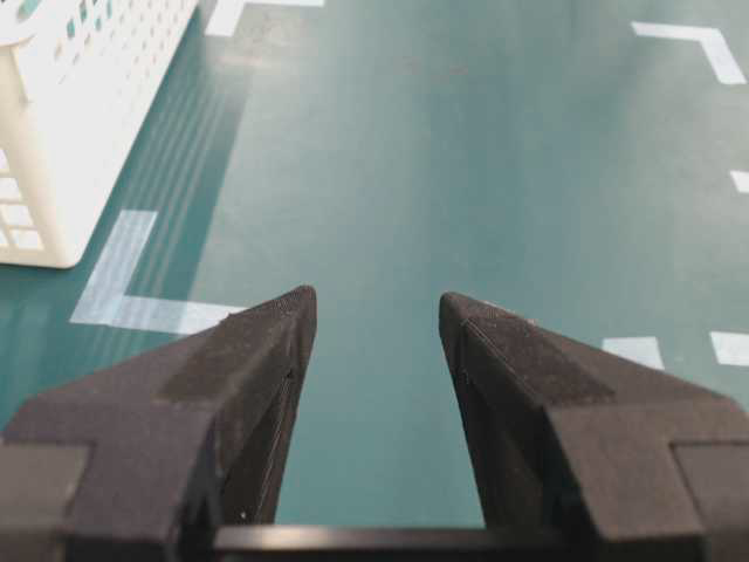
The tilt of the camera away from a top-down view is 43°.
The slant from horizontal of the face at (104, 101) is 85°.
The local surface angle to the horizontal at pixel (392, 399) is 0°.
